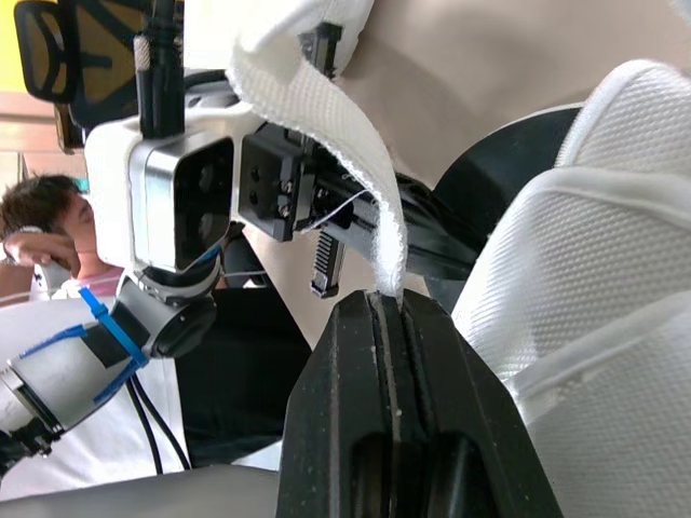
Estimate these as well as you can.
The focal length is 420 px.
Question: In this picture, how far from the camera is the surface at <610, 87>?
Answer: 0.099 meters

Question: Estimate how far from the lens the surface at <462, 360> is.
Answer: 0.067 meters

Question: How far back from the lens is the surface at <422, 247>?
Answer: 0.141 meters

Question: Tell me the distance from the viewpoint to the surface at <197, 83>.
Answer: 0.191 meters

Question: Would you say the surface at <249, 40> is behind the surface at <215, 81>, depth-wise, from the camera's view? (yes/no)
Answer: no

